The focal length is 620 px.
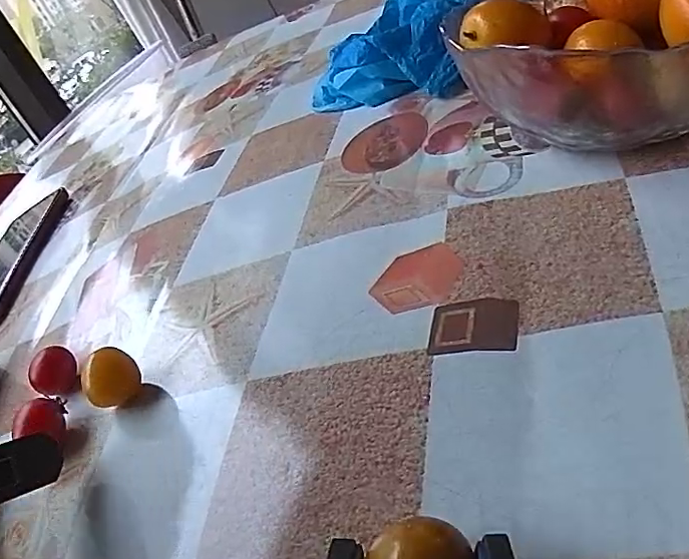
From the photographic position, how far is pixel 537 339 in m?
0.159

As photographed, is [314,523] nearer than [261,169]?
Yes

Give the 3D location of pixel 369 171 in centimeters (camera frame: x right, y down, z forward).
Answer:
(1.0, -4.7, 26.6)

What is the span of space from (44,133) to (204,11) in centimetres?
55.6

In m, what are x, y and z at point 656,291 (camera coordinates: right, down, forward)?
(0.084, 0.000, 0.152)

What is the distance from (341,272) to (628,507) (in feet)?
0.433

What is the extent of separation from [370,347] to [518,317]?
45 millimetres

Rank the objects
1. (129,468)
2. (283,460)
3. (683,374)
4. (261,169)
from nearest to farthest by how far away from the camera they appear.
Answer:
(683,374) → (283,460) → (129,468) → (261,169)

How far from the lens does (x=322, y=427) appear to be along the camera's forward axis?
16.8 cm

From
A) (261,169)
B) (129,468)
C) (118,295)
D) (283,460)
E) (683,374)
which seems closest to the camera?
(683,374)

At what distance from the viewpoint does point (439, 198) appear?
0.228m

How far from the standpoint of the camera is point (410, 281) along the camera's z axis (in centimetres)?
19.9

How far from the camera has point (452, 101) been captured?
289 millimetres

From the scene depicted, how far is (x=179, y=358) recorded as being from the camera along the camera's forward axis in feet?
0.747

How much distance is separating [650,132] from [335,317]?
0.123 m

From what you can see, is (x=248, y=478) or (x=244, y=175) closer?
(x=248, y=478)

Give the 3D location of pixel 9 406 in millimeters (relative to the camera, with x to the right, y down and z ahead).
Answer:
(-171, 55, 275)

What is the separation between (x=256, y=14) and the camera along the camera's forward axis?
5.273 ft

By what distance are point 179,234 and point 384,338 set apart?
16.4cm

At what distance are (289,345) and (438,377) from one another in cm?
5.8

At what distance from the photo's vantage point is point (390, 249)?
0.217m

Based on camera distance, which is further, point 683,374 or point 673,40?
point 673,40

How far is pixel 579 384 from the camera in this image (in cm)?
14.2
